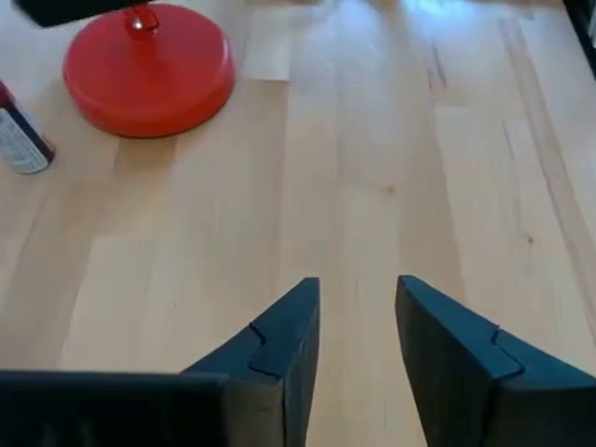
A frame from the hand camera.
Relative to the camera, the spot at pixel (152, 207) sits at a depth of 32.1 centimetres.
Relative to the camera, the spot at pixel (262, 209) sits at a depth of 32.6 centimetres.
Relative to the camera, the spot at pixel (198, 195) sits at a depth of 32.9 centimetres.
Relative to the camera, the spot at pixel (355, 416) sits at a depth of 25.8 centimetres.
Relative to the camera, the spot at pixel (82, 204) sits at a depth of 31.9 centimetres.
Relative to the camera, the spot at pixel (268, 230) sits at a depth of 31.7 centimetres.
